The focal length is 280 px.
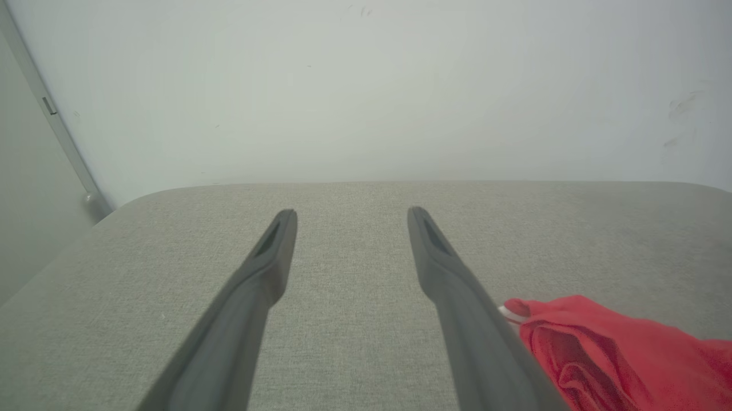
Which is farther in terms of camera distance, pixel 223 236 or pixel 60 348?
pixel 223 236

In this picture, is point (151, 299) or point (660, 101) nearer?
point (151, 299)

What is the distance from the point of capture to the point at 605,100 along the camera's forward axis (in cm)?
59.5

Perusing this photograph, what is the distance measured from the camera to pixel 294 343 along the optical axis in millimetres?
222

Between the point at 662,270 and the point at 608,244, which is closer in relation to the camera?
the point at 662,270

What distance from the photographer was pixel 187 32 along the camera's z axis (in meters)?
0.515

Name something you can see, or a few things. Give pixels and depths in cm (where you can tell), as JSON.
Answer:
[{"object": "pale wall", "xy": [366, 86], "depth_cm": 57.0}, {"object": "garment", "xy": [617, 354]}]

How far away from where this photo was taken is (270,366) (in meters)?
0.207

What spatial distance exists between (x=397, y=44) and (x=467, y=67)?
0.147 meters

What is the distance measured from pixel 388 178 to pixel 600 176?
0.535 m

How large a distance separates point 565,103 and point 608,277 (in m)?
0.463

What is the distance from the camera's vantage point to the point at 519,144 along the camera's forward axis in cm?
64.1

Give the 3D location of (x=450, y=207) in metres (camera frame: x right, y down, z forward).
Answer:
(0.121, 0.018, 0.395)

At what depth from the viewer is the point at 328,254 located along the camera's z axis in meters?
0.309

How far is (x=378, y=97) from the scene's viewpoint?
581 millimetres

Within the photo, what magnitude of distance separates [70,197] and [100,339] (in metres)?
0.624

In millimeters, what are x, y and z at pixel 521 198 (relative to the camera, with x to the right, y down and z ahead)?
(235, 6, 419)

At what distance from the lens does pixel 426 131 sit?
619mm
